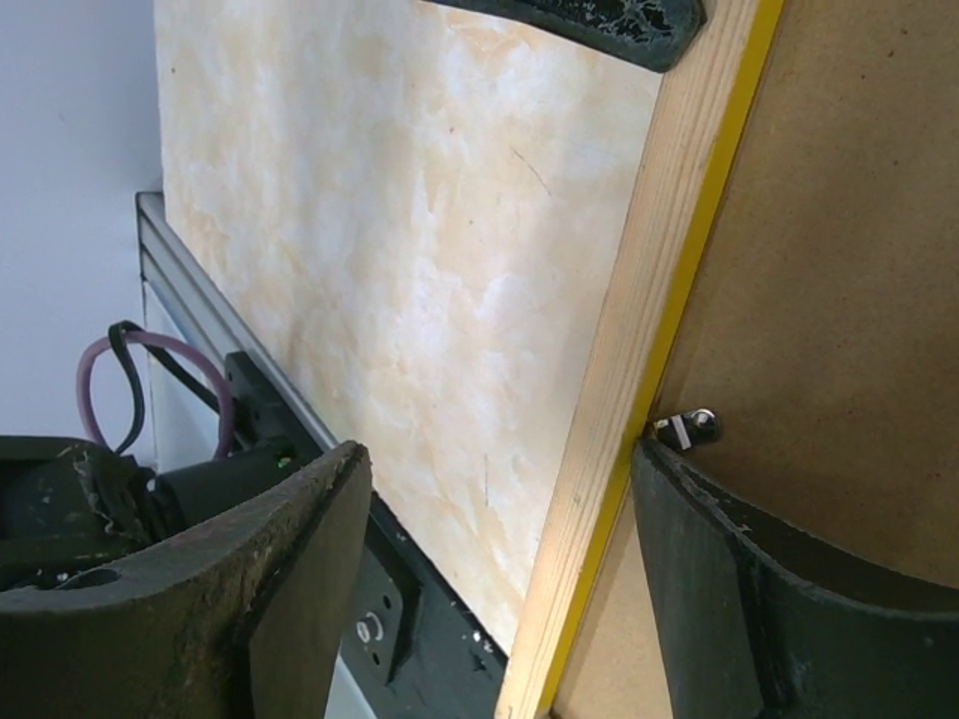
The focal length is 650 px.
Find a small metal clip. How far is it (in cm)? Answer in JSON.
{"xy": [684, 430], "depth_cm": 14.0}
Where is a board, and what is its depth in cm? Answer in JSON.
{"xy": [400, 138], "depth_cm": 22.0}
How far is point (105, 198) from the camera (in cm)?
48.6
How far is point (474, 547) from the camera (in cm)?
23.5
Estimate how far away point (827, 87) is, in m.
0.11
